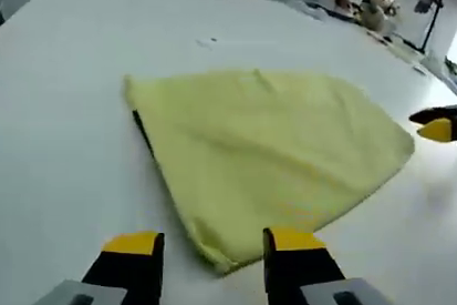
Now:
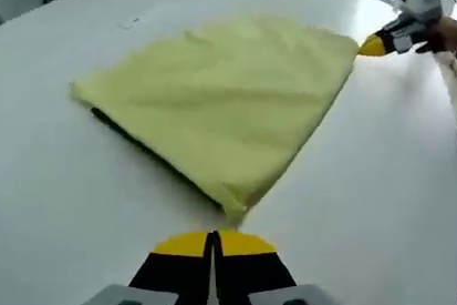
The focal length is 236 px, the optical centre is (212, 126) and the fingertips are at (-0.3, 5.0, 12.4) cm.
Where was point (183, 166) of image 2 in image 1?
[183, 211]
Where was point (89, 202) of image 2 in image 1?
[90, 202]
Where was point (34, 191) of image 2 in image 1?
[46, 165]
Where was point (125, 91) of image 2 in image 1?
[171, 108]
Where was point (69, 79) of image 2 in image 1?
[126, 72]
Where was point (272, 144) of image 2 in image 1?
[288, 223]
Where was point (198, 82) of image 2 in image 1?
[245, 130]
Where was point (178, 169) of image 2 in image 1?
[178, 211]
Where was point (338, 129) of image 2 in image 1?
[359, 228]
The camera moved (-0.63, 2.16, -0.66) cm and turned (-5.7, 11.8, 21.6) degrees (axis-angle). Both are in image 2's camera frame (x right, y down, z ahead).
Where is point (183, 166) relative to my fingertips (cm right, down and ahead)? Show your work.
In image 1: (183, 211)
Lens distortion: too large to triangulate
Estimated depth ~ 16.0 cm
Right of the camera = (x - centre x) * depth / focal length = (183 - 212) * 16.0 / 236 = -2.0 cm
Down from the camera = (y - centre y) * depth / focal length = (166 - 126) * 16.0 / 236 = 2.7 cm
From the fingertips = (right, down, depth) - fingertips = (-2.0, 2.7, 16.0) - (-0.3, 5.0, 12.4) = (-1.7, -2.3, 3.6) cm
Would closing now pinch that exact spot? no
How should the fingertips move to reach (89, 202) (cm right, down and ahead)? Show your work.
In image 1: (90, 202)
Lens distortion: too large to triangulate
Estimated depth ~ 14.2 cm
Right of the camera ~ -8.6 cm
Down from the camera ~ 5.3 cm
From the fingertips = (right, down, depth) - fingertips = (-8.6, 5.3, 14.2) - (-0.3, 5.0, 12.4) = (-8.3, 0.3, 1.8) cm
Would closing now pinch that exact spot? no
